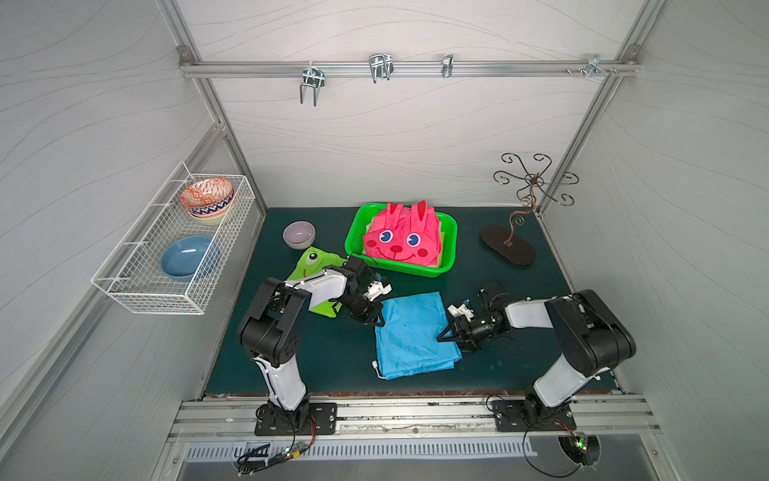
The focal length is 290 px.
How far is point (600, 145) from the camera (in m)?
0.932
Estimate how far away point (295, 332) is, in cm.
50.2
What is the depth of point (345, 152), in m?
1.070
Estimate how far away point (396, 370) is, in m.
0.814
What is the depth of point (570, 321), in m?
0.502
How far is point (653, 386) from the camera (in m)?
0.759
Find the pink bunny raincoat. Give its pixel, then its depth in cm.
(411, 235), 103.6 cm
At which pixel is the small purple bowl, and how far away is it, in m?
(298, 235), 1.106 m
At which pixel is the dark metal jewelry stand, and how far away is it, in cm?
(499, 243), 110.6 cm
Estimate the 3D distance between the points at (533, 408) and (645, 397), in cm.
38.6
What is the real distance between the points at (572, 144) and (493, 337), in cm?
73.0
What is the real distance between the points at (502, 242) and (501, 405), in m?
0.552
